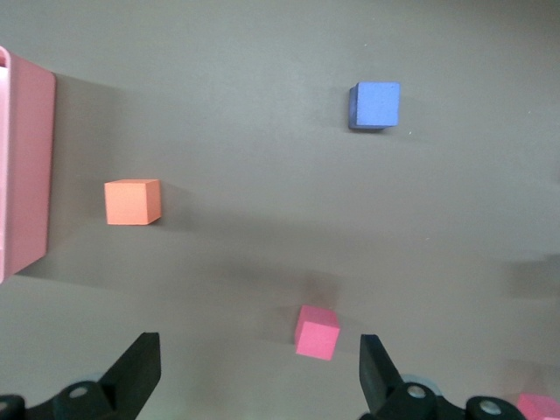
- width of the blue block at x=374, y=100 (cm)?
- 7.0 cm
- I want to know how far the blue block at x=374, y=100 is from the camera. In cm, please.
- 47.5 cm
